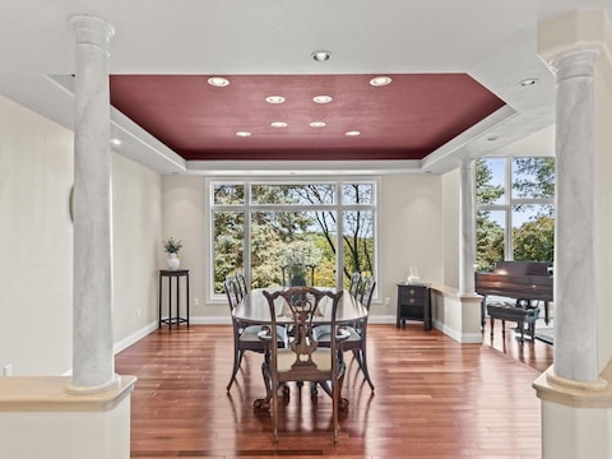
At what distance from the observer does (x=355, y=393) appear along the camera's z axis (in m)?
4.08

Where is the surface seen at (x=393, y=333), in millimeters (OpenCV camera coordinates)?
(1322, 1580, 6721)

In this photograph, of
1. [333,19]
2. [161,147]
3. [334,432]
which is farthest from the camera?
[161,147]

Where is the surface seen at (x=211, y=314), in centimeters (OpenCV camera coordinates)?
(-161, 144, 749)

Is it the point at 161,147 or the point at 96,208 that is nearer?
the point at 96,208

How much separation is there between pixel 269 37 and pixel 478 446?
297 cm

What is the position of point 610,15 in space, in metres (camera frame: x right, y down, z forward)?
(1.61, -1.13, 2.41)

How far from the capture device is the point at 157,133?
18.5 ft

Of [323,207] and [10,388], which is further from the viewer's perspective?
[323,207]

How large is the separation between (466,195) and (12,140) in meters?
5.54

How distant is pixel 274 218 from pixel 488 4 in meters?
5.75

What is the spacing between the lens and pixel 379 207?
25.0 ft

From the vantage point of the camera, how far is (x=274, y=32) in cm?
251

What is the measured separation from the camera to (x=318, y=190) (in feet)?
25.5

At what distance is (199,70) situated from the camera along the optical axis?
10.00ft

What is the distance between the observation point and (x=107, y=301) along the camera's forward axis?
2403 mm

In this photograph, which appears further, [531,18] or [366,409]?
[366,409]

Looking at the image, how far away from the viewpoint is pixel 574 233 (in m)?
2.40

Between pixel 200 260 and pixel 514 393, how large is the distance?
5131 mm

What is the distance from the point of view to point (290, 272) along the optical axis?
25.0 ft

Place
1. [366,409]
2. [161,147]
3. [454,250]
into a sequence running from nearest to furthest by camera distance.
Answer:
[366,409], [161,147], [454,250]

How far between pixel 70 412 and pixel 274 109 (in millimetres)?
3406

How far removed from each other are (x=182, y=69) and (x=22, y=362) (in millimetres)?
2797
